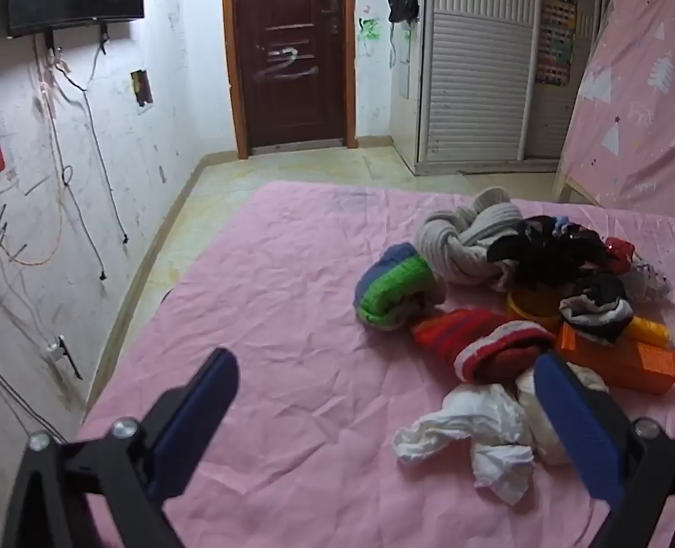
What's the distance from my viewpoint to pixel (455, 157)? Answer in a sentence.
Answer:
Pixel (455, 157) sits about 2.10 m away.
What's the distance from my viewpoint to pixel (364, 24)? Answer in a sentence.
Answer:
Pixel (364, 24) sits about 2.01 m away.
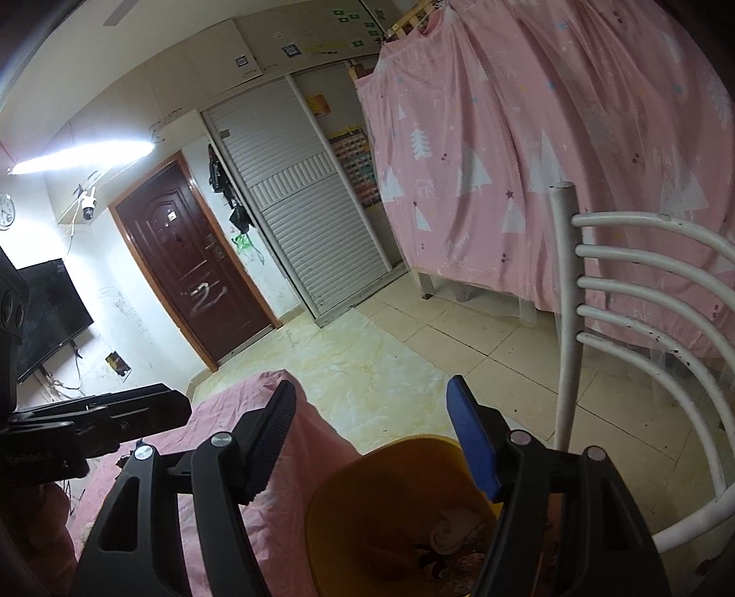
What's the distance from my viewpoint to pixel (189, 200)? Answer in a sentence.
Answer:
Pixel (189, 200) sits about 2.07 m away.
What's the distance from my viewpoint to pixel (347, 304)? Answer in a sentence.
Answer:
Pixel (347, 304) sits about 2.30 m away.
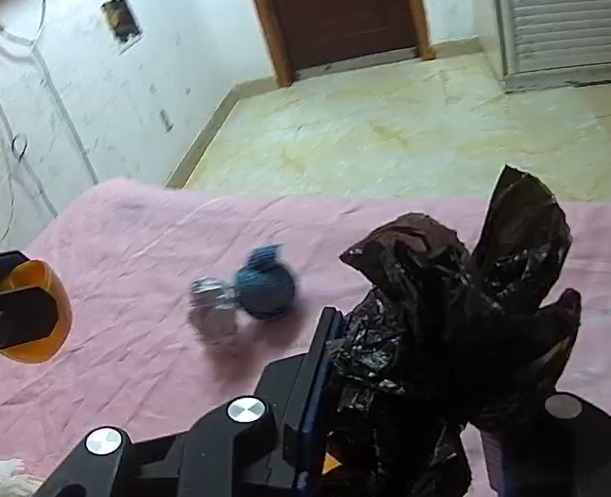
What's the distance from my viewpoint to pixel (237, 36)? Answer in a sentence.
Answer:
Pixel (237, 36) sits about 2.51 m away.
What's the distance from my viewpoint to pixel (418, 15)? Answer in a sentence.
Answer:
Pixel (418, 15) sits about 2.25 m away.
